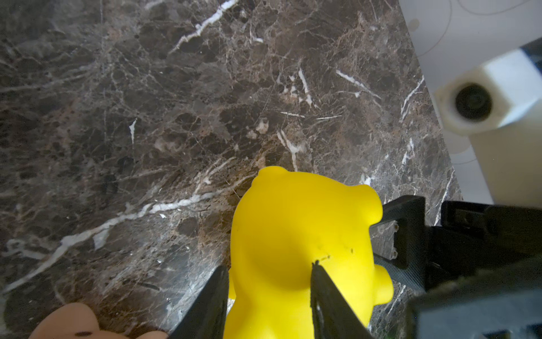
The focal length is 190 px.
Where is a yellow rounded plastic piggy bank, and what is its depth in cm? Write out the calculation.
Location: (303, 218)
Opposite edges: (230, 251), (373, 261)
Size in the image = √((373 - 230)² + (261 - 251)²) = 143 px
Real size ≈ 8.3 cm
Distance = focal length · real size / size in the image = 190 · 8.3 / 143 = 11.0 cm
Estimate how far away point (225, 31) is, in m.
0.181
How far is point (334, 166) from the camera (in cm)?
23.1
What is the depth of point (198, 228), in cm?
16.5
